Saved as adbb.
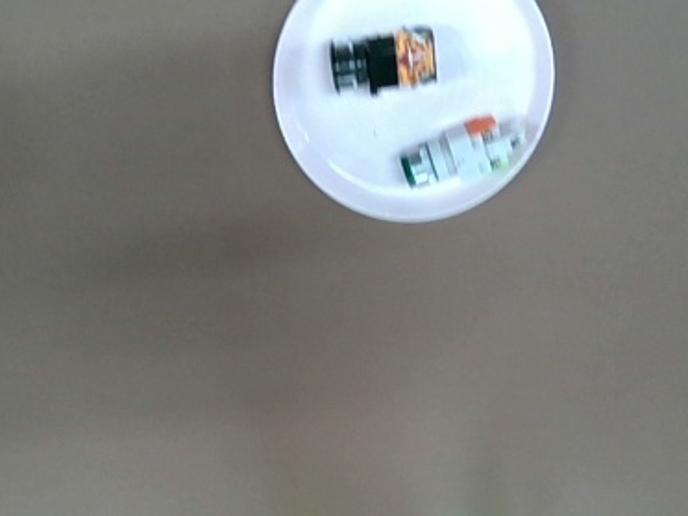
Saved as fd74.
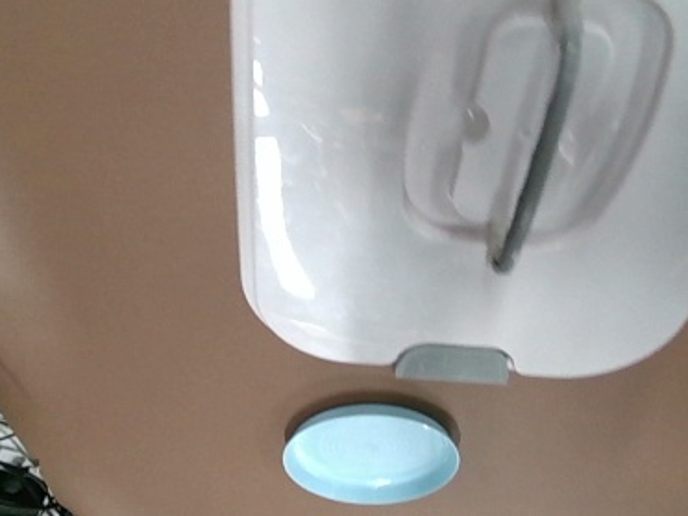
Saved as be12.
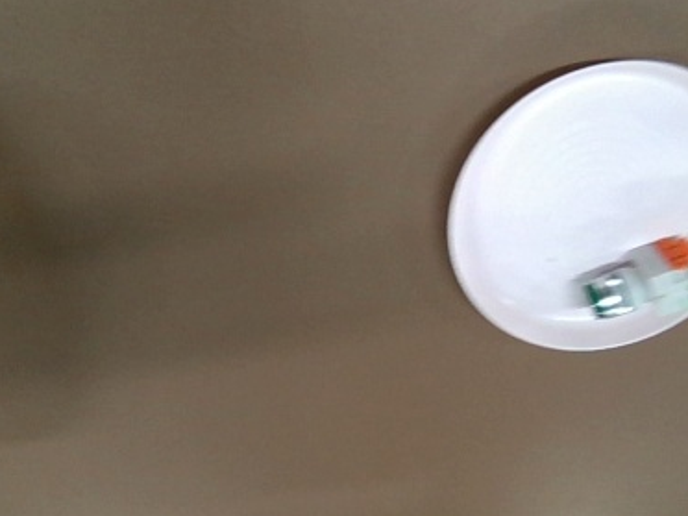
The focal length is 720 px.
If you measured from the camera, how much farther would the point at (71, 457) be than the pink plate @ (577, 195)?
About 96 millimetres.

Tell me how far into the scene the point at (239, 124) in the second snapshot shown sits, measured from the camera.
About 302 millimetres.

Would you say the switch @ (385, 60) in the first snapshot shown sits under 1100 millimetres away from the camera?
Yes.

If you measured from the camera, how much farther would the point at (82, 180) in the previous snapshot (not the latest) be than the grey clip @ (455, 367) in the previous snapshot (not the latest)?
About 108 millimetres.

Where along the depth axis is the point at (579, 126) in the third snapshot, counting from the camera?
About 412 millimetres.

